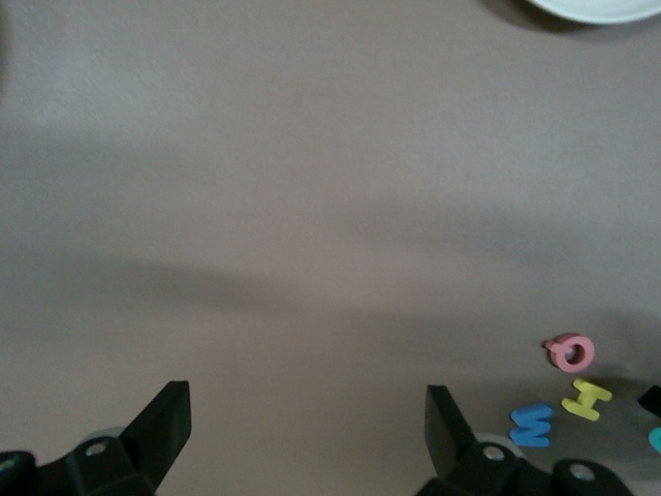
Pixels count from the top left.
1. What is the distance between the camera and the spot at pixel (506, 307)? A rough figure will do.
From where the picture was taken, the spot at pixel (506, 307) is about 13 inches away.
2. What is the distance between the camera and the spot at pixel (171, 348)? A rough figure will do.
From where the picture was taken, the spot at pixel (171, 348) is about 12 inches away.
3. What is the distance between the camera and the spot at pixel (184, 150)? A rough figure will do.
From where the picture was taken, the spot at pixel (184, 150) is about 11 inches away.
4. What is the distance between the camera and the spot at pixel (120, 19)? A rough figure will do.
From where the picture was taken, the spot at pixel (120, 19) is about 10 inches away.
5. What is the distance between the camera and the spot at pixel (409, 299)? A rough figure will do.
From where the picture was taken, the spot at pixel (409, 299) is about 12 inches away.
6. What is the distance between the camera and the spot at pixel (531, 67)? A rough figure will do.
From where the picture was taken, the spot at pixel (531, 67) is about 11 inches away.
